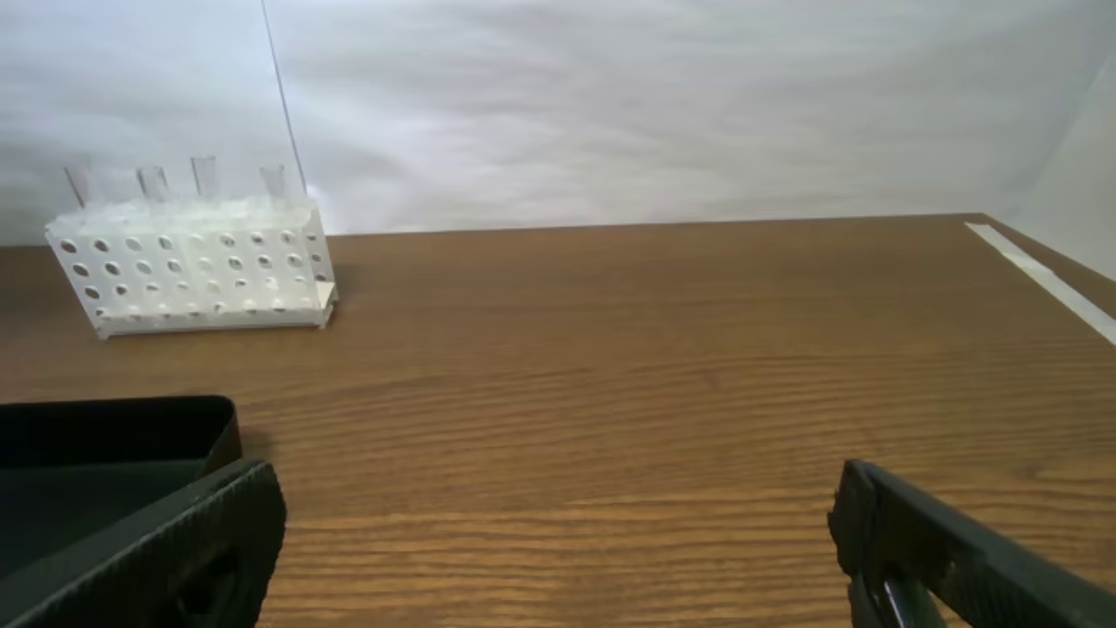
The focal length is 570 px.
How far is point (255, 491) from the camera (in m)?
0.088
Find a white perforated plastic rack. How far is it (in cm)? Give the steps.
Position in the image: (180, 264)
Opposite edges: (67, 272), (328, 257)
Apparent span = √((328 − 67)² + (272 − 257)²) = 261 px
True span ≈ 18.4 cm
Depth = focal length × true span ÷ apparent span = 570 × 18.4 ÷ 261 = 40.2 cm
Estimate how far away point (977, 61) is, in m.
0.568
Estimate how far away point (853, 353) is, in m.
0.430
